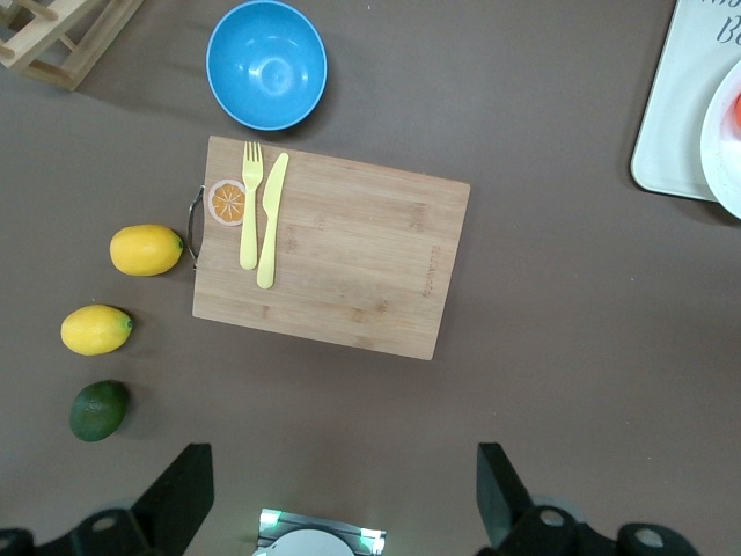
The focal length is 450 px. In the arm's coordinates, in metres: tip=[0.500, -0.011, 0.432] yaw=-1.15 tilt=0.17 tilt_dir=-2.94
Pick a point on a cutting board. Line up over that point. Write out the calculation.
Cutting board: at (368, 232)
Going straight down, the gripper lands at: (378, 248)
Offset right in the image ≈ -0.012 m
Offset up in the image ≈ 0.020 m
Image right, in the arm's axes = (cos(yaw), sin(yaw)) = (cos(-1.15), sin(-1.15)) = (0.408, -0.913)
Image up, in the arm's axes = (-sin(yaw), cos(yaw)) = (0.913, 0.408)
Move = offset right × image right + offset up × image up = -0.012 × (0.408, -0.913) + 0.020 × (0.913, 0.408) = (0.013, 0.019) m
Target = tip + move = (0.500, -0.011) + (0.013, 0.019) = (0.513, 0.008) m
Distance to move = √(0.013² + 0.019²) = 0.023 m
Lined up before moving (within 0.02 m)? 0.023 ≥ 0.02, so no
